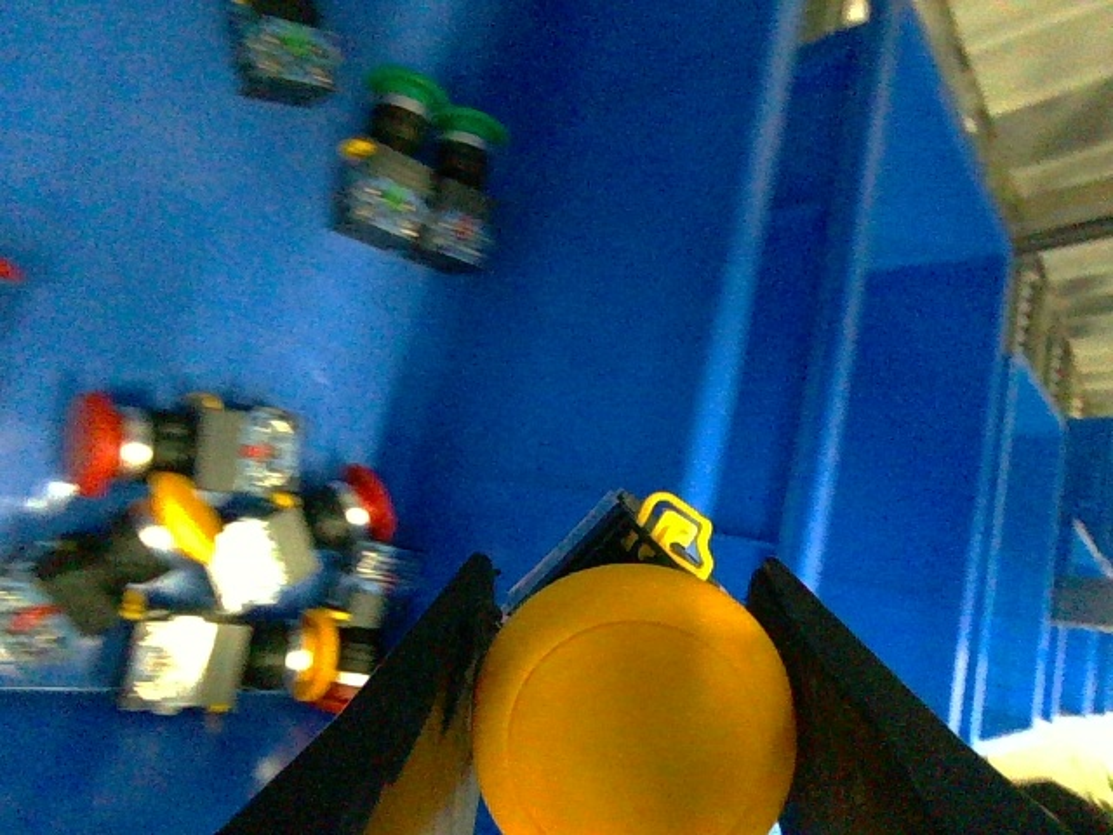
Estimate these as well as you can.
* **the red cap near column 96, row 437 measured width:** 2 centimeters
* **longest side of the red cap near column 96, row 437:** 4 centimeters
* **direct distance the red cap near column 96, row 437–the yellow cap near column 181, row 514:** 4 centimeters
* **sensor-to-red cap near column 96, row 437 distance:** 24 centimeters
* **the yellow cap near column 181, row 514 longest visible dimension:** 3 centimeters
